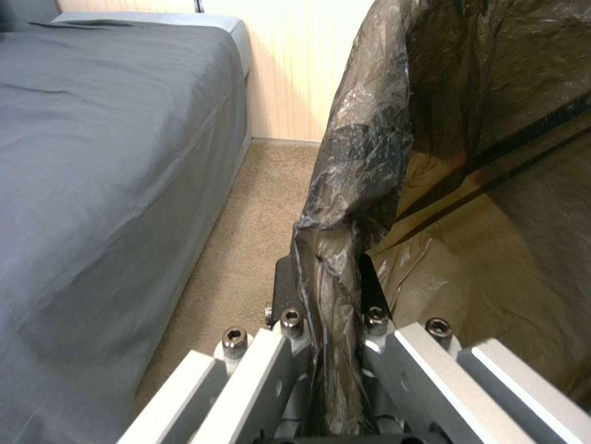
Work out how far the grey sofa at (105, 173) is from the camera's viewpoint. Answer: ~36.0 cm
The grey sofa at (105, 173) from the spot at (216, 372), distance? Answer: ~34.9 cm
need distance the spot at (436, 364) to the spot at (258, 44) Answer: ~75.5 cm
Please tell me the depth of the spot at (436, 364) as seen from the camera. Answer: ~7.8 cm
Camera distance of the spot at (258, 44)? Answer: ~72.9 cm
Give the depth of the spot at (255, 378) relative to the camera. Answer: ~8.0 cm
